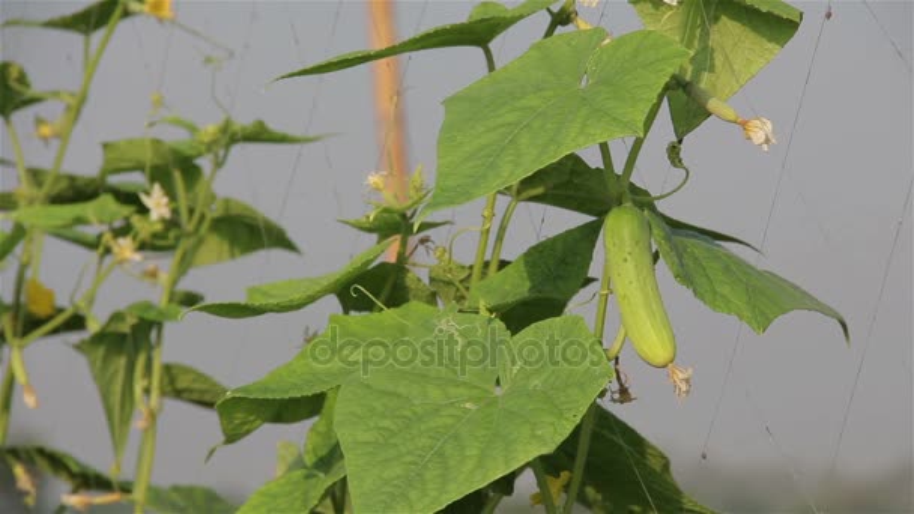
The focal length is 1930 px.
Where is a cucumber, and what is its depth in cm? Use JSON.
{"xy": [638, 284], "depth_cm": 137.4}
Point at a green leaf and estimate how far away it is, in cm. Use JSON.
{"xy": [547, 107], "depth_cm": 131.4}
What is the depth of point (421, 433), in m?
1.29
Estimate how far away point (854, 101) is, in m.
2.00
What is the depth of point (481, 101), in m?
1.33
